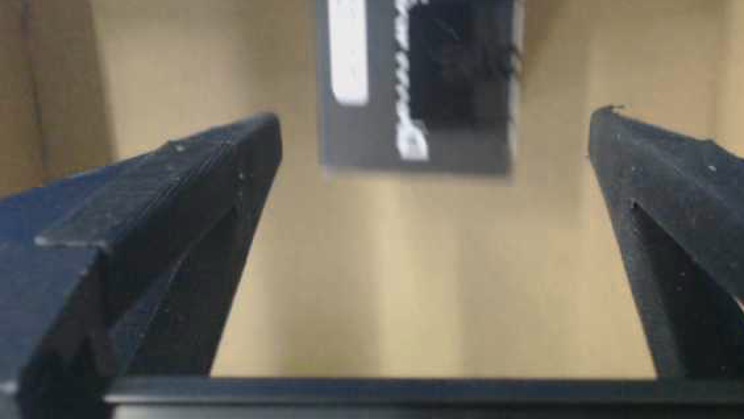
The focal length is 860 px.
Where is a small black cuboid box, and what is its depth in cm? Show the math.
Location: (419, 11)
Opposite edges: (320, 54), (518, 54)
Size in the image = 518 - 320 = 198 px
Actual size ≈ 4.6 cm
Depth = focal length · actual size / size in the image = 860 · 4.6 / 198 = 20.0 cm
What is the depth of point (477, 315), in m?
0.280
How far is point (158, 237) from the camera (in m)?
0.104
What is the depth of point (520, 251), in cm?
27.1
